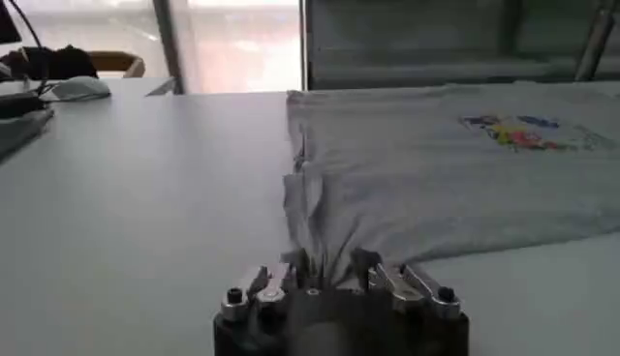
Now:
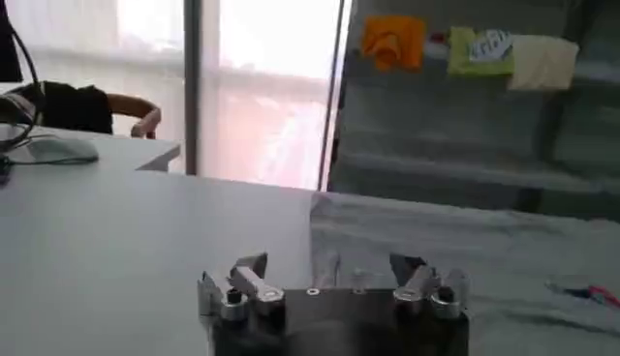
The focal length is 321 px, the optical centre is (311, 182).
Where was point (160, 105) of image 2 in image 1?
[141, 55]
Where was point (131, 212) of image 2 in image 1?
[153, 118]
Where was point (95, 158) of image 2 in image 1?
[108, 93]
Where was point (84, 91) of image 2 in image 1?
[64, 52]
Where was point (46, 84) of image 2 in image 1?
[25, 49]
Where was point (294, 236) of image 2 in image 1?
[276, 116]
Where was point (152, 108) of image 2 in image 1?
[134, 60]
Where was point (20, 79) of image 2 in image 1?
[19, 40]
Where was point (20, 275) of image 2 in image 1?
[100, 151]
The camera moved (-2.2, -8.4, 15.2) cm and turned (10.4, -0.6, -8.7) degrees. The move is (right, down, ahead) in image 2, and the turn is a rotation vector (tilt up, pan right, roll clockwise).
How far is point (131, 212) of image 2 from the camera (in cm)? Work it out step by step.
Same point in image 1: (153, 118)
Lens distortion: small
With the camera's turn undone = (153, 118) rotated by (-10.4, 0.6, 8.7) degrees = (168, 155)
Disparity in y = 155 - 212 = -57 px
Pixels from centre = 155 - 182 = -27 px
Depth = (focal length * move down - pixels from centre * move ahead) / disparity = (321 * (-8.4) - (-27) * 15.2) / (-57) = (-2696.4 - (-410.4)) / (-57) = -2286 / (-57) = 40.1 cm
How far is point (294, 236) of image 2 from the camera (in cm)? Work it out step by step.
Same point in image 1: (276, 116)
Lens distortion: small
With the camera's turn undone = (276, 116) rotated by (-10.4, 0.6, 8.7) degrees = (286, 171)
Disparity in y = 171 - 236 = -65 px
Pixels from centre = 171 - 182 = -11 px
Depth = (focal length * move down - pixels from centre * move ahead) / disparity = (321 * (-8.4) - (-11) * 15.2) / (-65) = (-2696.4 - (-167.2)) / (-65) = -2529.2 / (-65) = 38.9 cm
